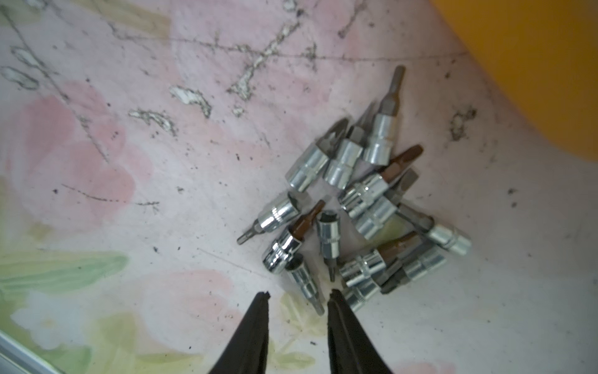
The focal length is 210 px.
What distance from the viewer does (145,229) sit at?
0.105 metres

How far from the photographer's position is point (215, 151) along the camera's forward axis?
0.093 m

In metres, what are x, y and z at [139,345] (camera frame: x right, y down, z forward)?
(-0.096, 0.094, 0.129)

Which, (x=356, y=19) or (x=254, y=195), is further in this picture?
(x=254, y=195)

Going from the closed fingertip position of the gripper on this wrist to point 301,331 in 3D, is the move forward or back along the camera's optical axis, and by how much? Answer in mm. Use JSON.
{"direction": "forward", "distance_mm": 25}

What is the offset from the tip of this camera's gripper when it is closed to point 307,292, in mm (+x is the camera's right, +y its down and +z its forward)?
(5, -2, 6)

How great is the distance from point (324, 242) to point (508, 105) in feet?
0.292

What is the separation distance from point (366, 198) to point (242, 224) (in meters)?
0.059

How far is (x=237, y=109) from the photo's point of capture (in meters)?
0.087

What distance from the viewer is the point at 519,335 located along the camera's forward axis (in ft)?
0.374

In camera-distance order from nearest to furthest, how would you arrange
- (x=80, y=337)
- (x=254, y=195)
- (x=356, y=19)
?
(x=356, y=19)
(x=254, y=195)
(x=80, y=337)

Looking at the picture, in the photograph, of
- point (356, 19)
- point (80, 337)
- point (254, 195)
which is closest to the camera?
point (356, 19)

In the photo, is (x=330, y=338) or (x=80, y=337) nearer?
(x=330, y=338)

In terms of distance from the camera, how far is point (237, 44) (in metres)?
0.081

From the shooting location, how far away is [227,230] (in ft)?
0.340

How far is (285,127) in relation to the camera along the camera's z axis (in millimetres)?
88

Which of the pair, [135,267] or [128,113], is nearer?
[128,113]

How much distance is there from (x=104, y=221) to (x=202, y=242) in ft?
0.164

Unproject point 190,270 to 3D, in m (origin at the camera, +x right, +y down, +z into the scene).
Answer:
(-0.056, 0.043, 0.111)

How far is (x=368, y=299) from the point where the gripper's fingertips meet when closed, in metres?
0.035

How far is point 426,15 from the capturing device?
75 mm

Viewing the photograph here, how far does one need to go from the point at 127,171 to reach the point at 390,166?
0.117 meters

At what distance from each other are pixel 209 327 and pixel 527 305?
6.78 inches

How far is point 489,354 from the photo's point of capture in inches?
4.69

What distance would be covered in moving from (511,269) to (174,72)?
0.176 m

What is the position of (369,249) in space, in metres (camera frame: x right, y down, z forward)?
(0.035, 0.030, 0.100)

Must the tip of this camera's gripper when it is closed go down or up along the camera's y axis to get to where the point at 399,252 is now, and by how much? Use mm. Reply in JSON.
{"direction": "up", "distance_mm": 21}
